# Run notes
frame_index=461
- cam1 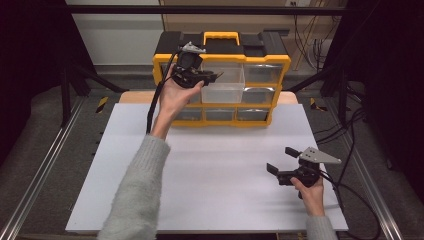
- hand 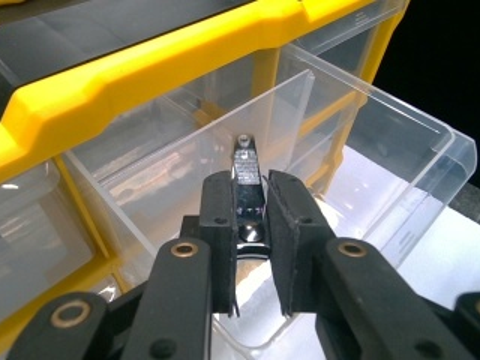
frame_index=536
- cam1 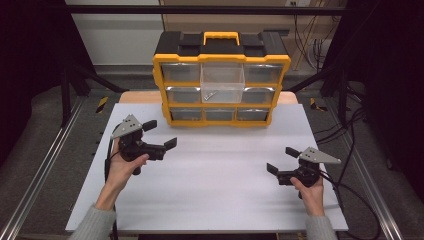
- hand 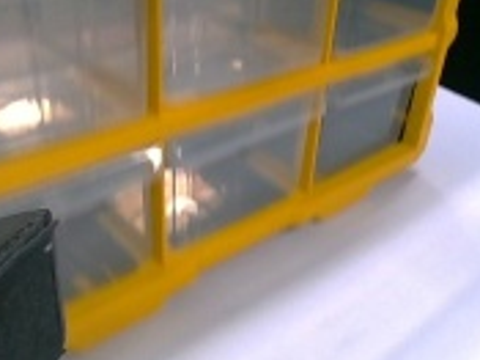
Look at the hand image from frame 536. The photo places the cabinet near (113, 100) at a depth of 0.274 m.
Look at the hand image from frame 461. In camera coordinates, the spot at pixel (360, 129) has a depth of 0.166 m.
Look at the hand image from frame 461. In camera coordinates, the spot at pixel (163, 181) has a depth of 0.134 m.
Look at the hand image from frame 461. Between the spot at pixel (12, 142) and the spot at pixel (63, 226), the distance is 0.054 m.
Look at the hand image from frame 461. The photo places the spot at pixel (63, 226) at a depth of 0.136 m.
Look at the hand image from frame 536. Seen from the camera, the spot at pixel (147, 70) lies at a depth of 0.277 m.
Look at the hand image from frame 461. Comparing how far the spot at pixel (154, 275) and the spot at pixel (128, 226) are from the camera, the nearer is the spot at pixel (154, 275).
